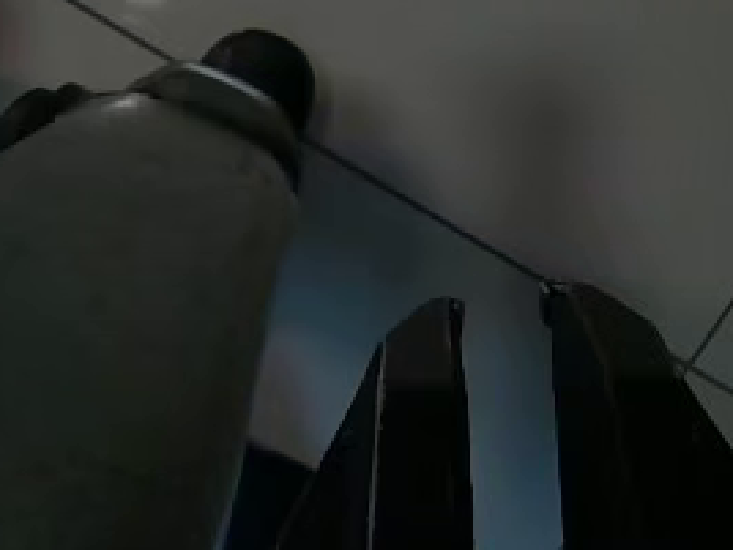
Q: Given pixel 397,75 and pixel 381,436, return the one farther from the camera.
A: Pixel 397,75.
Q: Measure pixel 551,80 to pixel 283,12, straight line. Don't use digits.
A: Six inches.
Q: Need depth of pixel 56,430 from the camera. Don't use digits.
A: Five inches.
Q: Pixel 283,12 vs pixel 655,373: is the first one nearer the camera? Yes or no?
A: No.
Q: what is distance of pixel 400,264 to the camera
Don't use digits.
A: Twenty-five inches.
